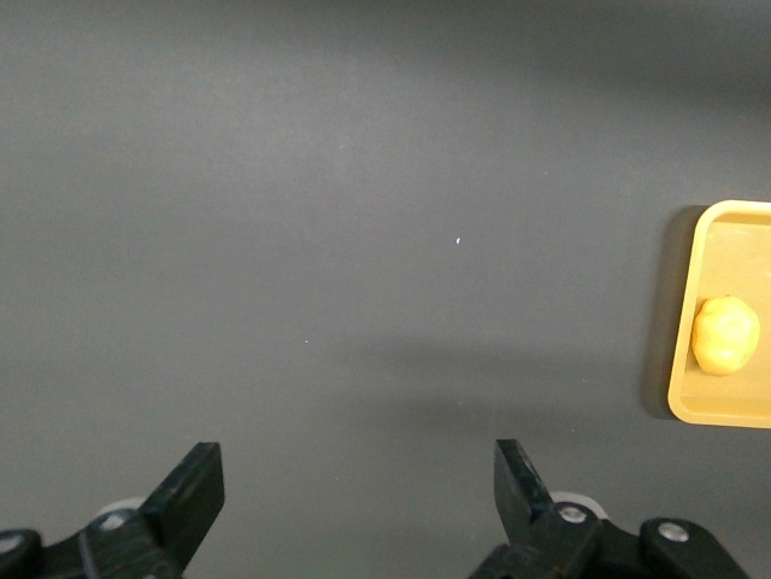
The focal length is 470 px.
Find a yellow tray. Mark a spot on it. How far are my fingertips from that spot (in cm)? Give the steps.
Where the fingertips would meet: at (359, 471), depth ≈ 16.4 cm
Yellow tray: at (731, 238), depth ≈ 54.3 cm
Forward = object depth − fingertip depth = 54.3 − 16.4 = 37.9 cm
Right of the fingertips ≈ 41.3 cm
Down from the fingertips ≈ -12.9 cm
Straight-line distance = √(forward² + right² + down²) = √(37.9² + 41.3² + (-12.9)²) = 57.5 cm
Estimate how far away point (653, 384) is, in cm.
57.2
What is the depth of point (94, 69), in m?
0.520
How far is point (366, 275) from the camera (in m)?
0.553
